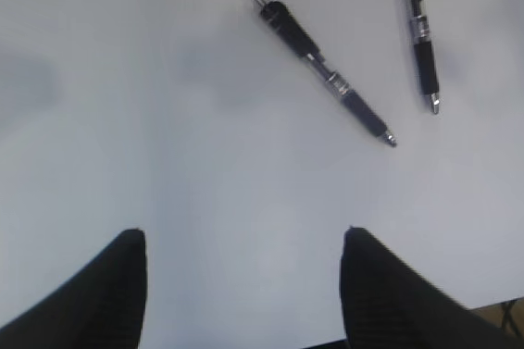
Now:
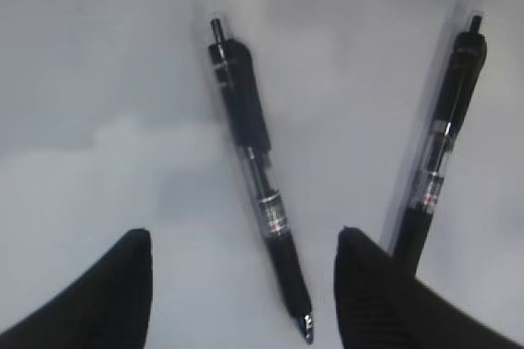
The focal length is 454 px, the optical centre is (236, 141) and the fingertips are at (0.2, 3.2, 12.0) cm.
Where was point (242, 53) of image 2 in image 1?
[279, 6]
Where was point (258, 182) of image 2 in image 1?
[323, 72]
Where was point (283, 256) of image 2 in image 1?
[356, 105]
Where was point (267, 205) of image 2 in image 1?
[332, 82]
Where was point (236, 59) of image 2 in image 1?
[278, 11]
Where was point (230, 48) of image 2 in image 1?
[272, 7]
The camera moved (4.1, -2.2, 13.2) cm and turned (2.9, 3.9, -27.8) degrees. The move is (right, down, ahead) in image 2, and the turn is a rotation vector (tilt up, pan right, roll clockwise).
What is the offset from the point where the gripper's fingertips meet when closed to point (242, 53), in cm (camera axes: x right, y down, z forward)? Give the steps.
In image 1: (279, 6)
Lens distortion: small
With the camera's turn undone = (279, 6) rotated by (-2.9, -3.9, 27.8) degrees = (300, 58)
Disparity in x = 300 − 242 = 58 px
Pixels from centre = 300 − 236 = 64 px
Depth = (focal length × move right − pixels from centre × move ahead) ÷ disparity = (454 × 4.1 − 64 × 13.2) ÷ 58 = (1861.4 − 844.8) ÷ 58 = 1016.6 ÷ 58 = 17.5 cm
Right of the camera = (x − centre x) × depth ÷ focal length = (242 − 236) × 17.5 ÷ 454 = 0.2 cm
Down from the camera = (y − centre y) × depth ÷ focal length = (53 − 141) × 17.5 ÷ 454 = -3.4 cm
Offset = (right, down, depth) − fingertips = (0.2, -3.4, 17.5) − (0.2, 3.2, 12.0) = (0.0, -6.6, 5.5) cm
Between the fingers? no
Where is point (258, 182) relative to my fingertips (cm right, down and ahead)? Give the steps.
In image 1: (323, 72)
Lens distortion: small
With the camera's turn undone = (323, 72) rotated by (-2.9, -3.9, 27.8) degrees = (308, 136)
Disparity in x = 308 − 258 = 50 px
Pixels from centre = 308 − 236 = 72 px
Depth = (focal length × move right − pixels from centre × move ahead) ÷ disparity = (454 × 4.1 − 72 × 13.2) ÷ 50 = (1861.4 − 950.4) ÷ 50 = 911 ÷ 50 = 18.2 cm
Right of the camera = (x − centre x) × depth ÷ focal length = (258 − 236) × 18.2 ÷ 454 = 0.9 cm
Down from the camera = (y − centre y) × depth ÷ focal length = (182 − 141) × 18.2 ÷ 454 = 1.6 cm
Offset = (right, down, depth) − fingertips = (0.9, 1.6, 18.2) − (0.2, 3.2, 12.0) = (0.7, -1.6, 6.2) cm
Between the fingers? no
